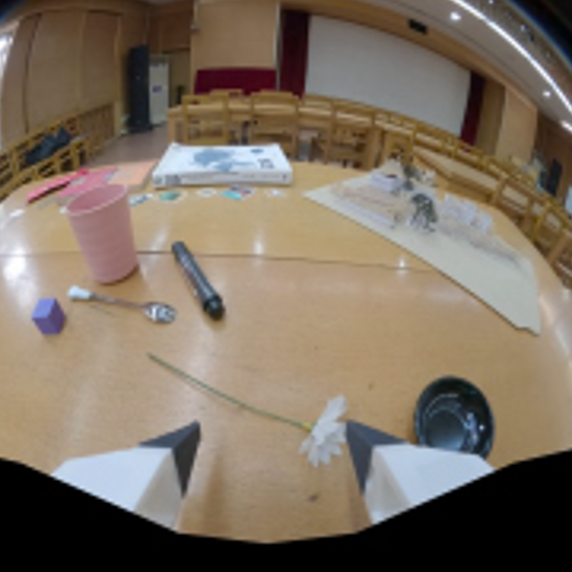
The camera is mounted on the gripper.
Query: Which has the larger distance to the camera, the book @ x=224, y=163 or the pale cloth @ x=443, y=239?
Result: the book
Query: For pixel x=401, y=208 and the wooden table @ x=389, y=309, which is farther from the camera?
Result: pixel x=401, y=208
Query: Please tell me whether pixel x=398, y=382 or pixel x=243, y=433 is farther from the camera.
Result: pixel x=398, y=382
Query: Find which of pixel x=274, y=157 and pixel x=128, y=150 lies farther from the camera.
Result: pixel x=128, y=150
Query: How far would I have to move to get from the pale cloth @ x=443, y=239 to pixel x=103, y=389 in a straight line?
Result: about 56 cm
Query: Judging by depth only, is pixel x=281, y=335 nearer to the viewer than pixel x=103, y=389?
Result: no
